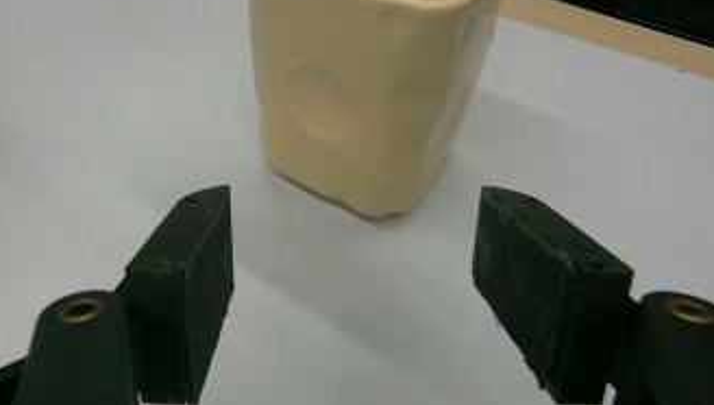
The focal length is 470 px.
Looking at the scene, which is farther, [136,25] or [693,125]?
[136,25]

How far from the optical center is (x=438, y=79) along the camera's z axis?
162 mm

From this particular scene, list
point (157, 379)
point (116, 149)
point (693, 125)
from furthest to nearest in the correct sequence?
point (693, 125)
point (116, 149)
point (157, 379)

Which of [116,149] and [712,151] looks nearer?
[116,149]

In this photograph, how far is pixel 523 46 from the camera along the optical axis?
33.2 centimetres

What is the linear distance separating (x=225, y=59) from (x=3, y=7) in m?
0.177

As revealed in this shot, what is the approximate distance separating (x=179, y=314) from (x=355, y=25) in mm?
112

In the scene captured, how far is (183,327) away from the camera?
6.8 cm

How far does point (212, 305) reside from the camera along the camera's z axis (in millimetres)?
82

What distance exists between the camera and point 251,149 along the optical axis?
0.818ft

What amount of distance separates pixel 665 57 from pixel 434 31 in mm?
325

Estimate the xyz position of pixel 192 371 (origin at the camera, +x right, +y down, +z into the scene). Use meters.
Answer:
(-0.025, 0.026, 0.071)

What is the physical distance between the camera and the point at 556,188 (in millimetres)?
251

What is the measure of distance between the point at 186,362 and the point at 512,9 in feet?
1.375

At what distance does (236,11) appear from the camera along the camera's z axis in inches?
13.20

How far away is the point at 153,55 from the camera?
295 millimetres

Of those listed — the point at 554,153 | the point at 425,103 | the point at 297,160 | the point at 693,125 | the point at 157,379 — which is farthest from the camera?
the point at 693,125

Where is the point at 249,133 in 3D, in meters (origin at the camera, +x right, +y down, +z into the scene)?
(-0.060, -0.038, 0.256)

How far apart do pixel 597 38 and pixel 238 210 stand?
331 mm

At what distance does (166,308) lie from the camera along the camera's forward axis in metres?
0.067

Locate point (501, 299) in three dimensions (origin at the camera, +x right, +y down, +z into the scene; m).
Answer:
(0.027, 0.018, 0.093)

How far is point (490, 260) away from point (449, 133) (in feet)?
0.416

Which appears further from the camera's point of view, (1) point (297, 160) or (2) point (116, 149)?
(2) point (116, 149)
